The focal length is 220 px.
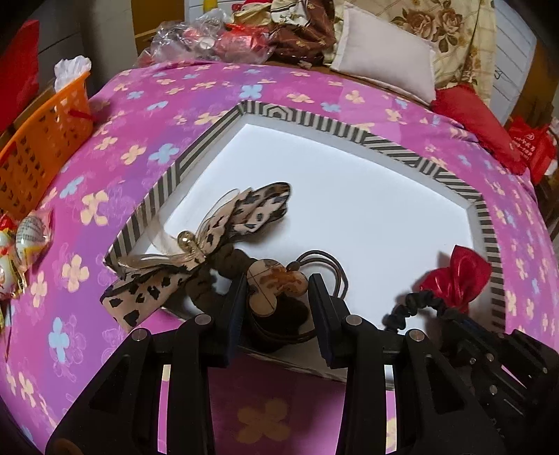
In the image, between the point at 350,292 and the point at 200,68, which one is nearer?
the point at 350,292

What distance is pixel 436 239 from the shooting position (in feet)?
0.596

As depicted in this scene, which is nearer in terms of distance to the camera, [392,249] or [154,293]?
[154,293]

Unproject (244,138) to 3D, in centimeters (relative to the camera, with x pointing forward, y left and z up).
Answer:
(23.4, 3.8, 10.6)

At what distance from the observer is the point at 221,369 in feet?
0.385

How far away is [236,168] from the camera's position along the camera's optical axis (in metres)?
0.207

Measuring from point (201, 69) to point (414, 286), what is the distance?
607 millimetres

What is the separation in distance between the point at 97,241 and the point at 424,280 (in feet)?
1.002

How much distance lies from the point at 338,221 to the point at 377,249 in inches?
1.67

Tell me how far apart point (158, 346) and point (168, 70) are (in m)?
0.628

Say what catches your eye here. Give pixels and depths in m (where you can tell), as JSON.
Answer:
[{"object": "leopard-print bow", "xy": [241, 224], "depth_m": 0.131}, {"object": "striped-rim white tray", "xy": [384, 147], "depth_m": 0.208}, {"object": "red bow", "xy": [461, 276]}, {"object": "orange basket", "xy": [38, 139]}]

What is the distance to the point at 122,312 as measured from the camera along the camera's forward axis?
7.6cm

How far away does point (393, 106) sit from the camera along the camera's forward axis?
346 mm

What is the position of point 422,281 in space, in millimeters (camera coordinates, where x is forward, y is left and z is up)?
(155, -129, -46)

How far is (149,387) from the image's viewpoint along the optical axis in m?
0.047

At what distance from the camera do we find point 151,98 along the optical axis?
30.6 centimetres

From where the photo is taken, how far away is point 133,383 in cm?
4.1

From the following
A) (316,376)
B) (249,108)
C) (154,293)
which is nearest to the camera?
(154,293)
